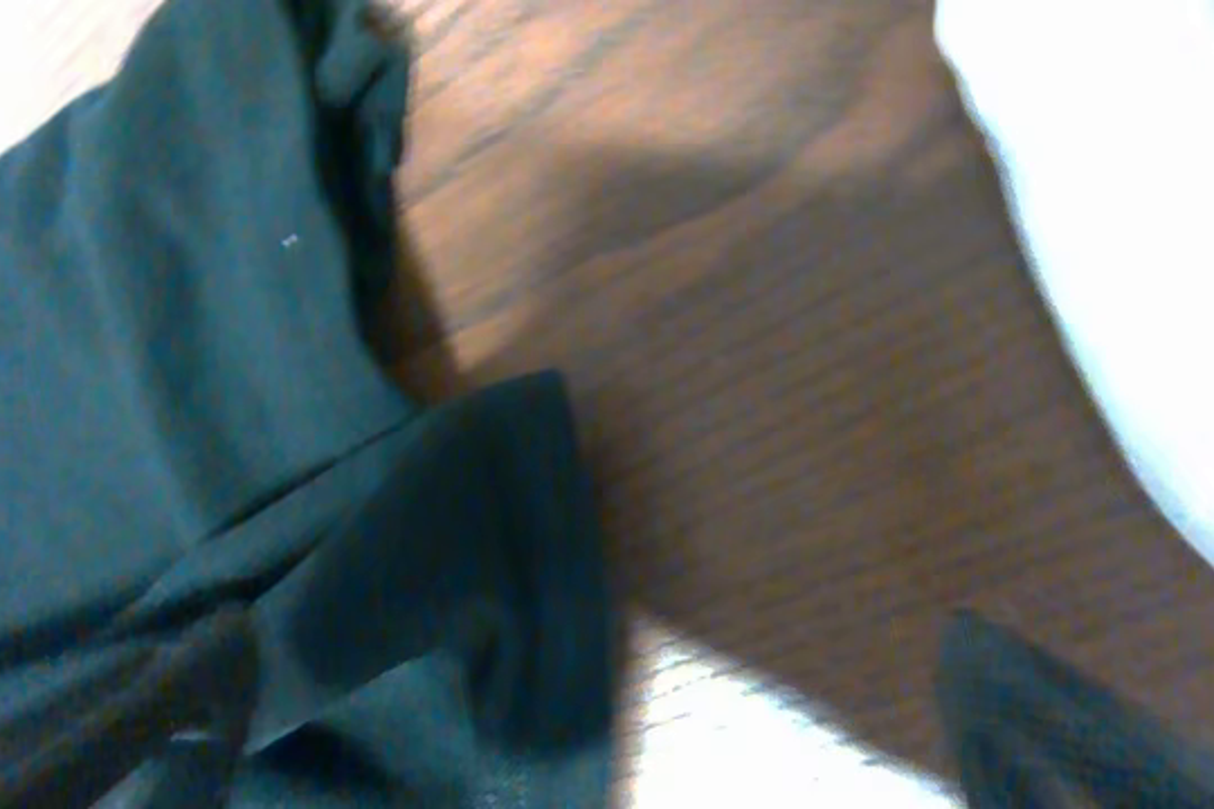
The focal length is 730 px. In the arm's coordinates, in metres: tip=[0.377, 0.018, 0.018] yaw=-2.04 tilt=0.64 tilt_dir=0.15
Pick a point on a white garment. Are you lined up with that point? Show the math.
White garment: at (1145, 102)
Where the gripper would land if lowered straight down: (666, 621)
Error right in the image ≈ 0.068 m
Error up in the image ≈ 0.072 m
Image right, in the arm's axes = (cos(yaw), sin(yaw)) = (cos(-2.04), sin(-2.04)) = (-0.452, -0.892)
Image up, in the arm's axes = (-sin(yaw), cos(yaw)) = (0.892, -0.452)
Move = error right · image right + error up · image up = 0.068 · (-0.452, -0.892) + 0.072 · (0.892, -0.452) = (0.033, -0.093) m
Goal = tip + move = (0.377, 0.018) + (0.033, -0.093) = (0.410, -0.075) m
Length of the move = √(0.033² + (-0.093)²) = 0.099 m
Lined up (within 0.02 m)? 0.099 ≥ 0.02, so no
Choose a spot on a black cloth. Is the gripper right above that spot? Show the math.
Black cloth: at (165, 459)
Where the gripper would land if lowered straight down: (666, 621)
Error right in the image ≈ -0.103 m
Error up in the image ≈ 0.027 m
Image right, in the arm's axes = (cos(yaw), sin(yaw)) = (cos(-2.04), sin(-2.04)) = (-0.452, -0.892)
Image up, in the arm's axes = (-sin(yaw), cos(yaw)) = (0.892, -0.452)
Move = error right · image right + error up · image up = -0.103 · (-0.452, -0.892) + 0.027 · (0.892, -0.452) = (0.071, 0.080) m
Goal = tip + move = (0.377, 0.018) + (0.071, 0.080) = (0.448, 0.098) m
Length of the move = √(0.071² + 0.080²) = 0.107 m
Lined up (within 0.02 m)? 0.107 ≥ 0.02, so no
